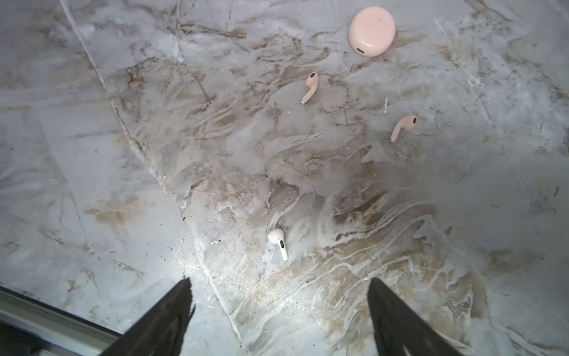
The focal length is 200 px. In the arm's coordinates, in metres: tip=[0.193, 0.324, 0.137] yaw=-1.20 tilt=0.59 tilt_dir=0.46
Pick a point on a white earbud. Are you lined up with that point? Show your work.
White earbud: at (279, 240)
Going straight down, the gripper lands at: (284, 242)
Error right in the image ≈ -0.006 m
Error up in the image ≈ 0.002 m
Image right, in the arm's axes = (cos(yaw), sin(yaw)) = (cos(-1.20), sin(-1.20)) = (0.362, -0.932)
Image up, in the arm's axes = (-sin(yaw), cos(yaw)) = (0.932, 0.362)
Move = error right * image right + error up * image up = -0.006 * (0.362, -0.932) + 0.002 * (0.932, 0.362) = (0.000, 0.006) m
Goal = tip + move = (0.193, 0.324) + (0.000, 0.006) = (0.193, 0.330) m
Distance to move = sqrt(0.000^2 + 0.006^2) = 0.006 m
Lined up (within 0.02 m)? 0.006 < 0.02, so yes
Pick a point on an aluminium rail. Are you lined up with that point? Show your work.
Aluminium rail: at (46, 311)
Going straight down, the gripper lands at: (284, 242)
Error right in the image ≈ -0.251 m
Error up in the image ≈ -0.066 m
Image right, in the arm's axes = (cos(yaw), sin(yaw)) = (cos(-1.20), sin(-1.20)) = (0.362, -0.932)
Image up, in the arm's axes = (-sin(yaw), cos(yaw)) = (0.932, 0.362)
Move = error right * image right + error up * image up = -0.251 * (0.362, -0.932) + (-0.066) * (0.932, 0.362) = (-0.152, 0.210) m
Goal = tip + move = (0.193, 0.324) + (-0.152, 0.210) = (0.041, 0.534) m
Distance to move = sqrt((-0.152)^2 + 0.210^2) = 0.259 m
Lined up (within 0.02 m)? 0.259 >= 0.02, so no
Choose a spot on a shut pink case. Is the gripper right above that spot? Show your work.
Shut pink case: at (372, 30)
Going straight down, the gripper lands at: (284, 242)
Error right in the image ≈ 0.098 m
Error up in the image ≈ 0.211 m
Image right, in the arm's axes = (cos(yaw), sin(yaw)) = (cos(-1.20), sin(-1.20)) = (0.362, -0.932)
Image up, in the arm's axes = (-sin(yaw), cos(yaw)) = (0.932, 0.362)
Move = error right * image right + error up * image up = 0.098 * (0.362, -0.932) + 0.211 * (0.932, 0.362) = (0.232, -0.015) m
Goal = tip + move = (0.193, 0.324) + (0.232, -0.015) = (0.425, 0.309) m
Distance to move = sqrt(0.232^2 + (-0.015)^2) = 0.232 m
Lined up (within 0.02 m)? 0.232 >= 0.02, so no
